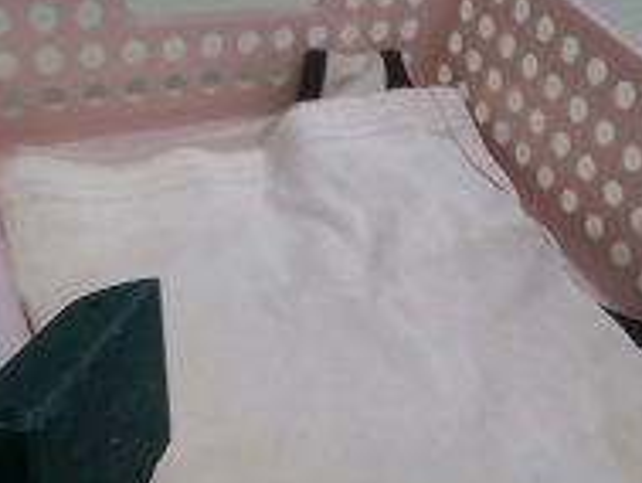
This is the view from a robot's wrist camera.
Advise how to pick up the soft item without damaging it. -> Pinch a fold gently and lift slowly
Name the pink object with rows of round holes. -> A plastic basket
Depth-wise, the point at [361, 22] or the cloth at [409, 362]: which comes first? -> cloth at [409, 362]
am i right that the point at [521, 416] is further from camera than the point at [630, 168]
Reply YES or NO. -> NO
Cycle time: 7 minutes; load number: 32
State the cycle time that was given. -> The cycle time is 7 minutes.
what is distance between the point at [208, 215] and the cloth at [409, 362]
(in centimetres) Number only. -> 9.1
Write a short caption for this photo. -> A pale piece of fabric lies in a pink plastic basket with round holes.
